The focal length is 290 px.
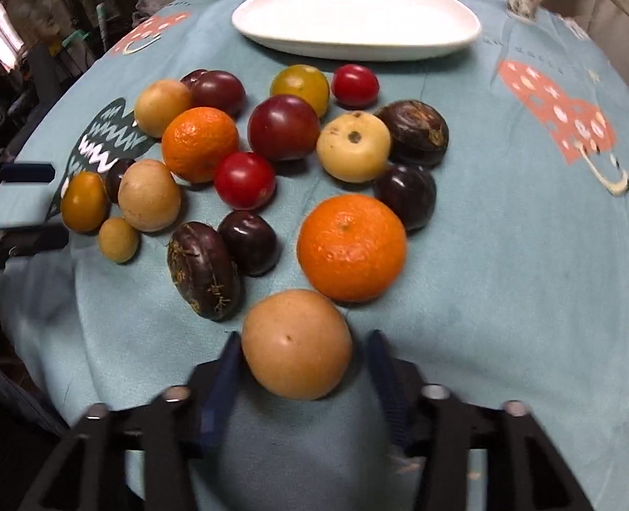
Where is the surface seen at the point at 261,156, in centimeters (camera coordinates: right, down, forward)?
(-2.8, -5.2, 14.3)

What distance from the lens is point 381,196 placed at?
0.124 metres

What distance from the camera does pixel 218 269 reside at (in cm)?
11.1

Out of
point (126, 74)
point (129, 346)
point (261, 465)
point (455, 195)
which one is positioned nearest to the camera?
point (261, 465)

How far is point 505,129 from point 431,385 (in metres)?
0.189

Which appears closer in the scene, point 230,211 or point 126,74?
point 230,211

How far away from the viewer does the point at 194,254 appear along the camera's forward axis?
11.0 centimetres

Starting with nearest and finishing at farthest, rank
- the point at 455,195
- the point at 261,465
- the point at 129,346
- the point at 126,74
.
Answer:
the point at 261,465, the point at 129,346, the point at 455,195, the point at 126,74

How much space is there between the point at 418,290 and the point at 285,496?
0.114 meters

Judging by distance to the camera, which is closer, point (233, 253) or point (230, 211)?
point (233, 253)

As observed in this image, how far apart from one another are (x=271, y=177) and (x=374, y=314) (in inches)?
3.29

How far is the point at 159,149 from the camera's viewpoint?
0.180m

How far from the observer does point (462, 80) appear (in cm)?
18.3

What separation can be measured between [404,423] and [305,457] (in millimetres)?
59

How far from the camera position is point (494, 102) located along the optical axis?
6.80 inches

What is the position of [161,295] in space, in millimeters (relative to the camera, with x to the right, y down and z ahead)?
(-81, 21, 137)

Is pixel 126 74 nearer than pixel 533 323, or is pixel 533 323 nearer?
pixel 533 323

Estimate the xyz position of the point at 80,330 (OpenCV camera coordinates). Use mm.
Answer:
(-146, 46, 132)

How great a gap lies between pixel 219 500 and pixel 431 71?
1.036 ft

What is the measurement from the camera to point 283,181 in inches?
6.18

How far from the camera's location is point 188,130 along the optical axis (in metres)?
0.133

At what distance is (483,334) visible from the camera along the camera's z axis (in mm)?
116

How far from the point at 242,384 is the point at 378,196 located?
4.09 inches
